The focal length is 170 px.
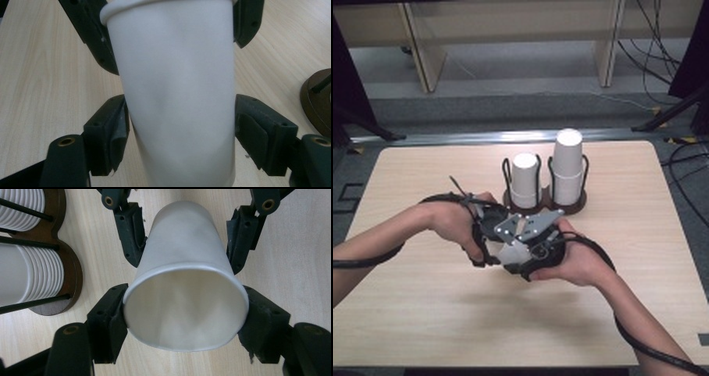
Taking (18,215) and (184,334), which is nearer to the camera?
(184,334)

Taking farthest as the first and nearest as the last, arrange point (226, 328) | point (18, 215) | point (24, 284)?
point (18, 215), point (24, 284), point (226, 328)

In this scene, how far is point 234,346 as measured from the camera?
0.187 metres

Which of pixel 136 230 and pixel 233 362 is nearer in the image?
pixel 136 230

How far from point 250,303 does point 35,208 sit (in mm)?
255

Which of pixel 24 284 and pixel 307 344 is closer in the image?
pixel 307 344

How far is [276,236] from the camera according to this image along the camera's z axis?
169 millimetres

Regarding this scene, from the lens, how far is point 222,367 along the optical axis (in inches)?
7.56

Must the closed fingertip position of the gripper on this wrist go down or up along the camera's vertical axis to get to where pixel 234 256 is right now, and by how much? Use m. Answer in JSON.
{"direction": "up", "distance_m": 0.023}

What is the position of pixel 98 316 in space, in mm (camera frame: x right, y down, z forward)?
(-26, 13, 65)

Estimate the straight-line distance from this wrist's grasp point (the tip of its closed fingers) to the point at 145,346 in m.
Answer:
0.127

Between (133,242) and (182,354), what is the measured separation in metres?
0.148

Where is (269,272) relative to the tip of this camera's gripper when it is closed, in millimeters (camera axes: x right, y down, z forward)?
(97, -19, 60)

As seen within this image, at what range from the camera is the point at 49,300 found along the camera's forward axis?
0.617 feet

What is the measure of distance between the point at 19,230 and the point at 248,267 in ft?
0.933

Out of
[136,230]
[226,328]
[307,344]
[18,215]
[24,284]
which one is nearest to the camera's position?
[307,344]

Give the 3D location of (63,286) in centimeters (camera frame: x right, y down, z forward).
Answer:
(-13.2, 0.5, 21.8)

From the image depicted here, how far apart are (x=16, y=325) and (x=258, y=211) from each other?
1.127ft

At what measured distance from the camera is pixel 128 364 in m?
0.220

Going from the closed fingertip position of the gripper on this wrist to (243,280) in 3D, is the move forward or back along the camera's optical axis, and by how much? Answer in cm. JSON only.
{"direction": "forward", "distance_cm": 6.6}

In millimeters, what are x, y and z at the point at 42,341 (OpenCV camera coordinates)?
(-184, 88, 250)

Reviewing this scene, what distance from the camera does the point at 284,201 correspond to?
0.165 meters

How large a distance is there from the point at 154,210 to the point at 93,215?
0.080m

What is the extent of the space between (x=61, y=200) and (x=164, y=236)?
0.206 metres

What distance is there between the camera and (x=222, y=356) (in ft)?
0.627

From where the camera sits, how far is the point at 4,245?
164mm

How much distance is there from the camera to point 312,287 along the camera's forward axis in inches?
6.52
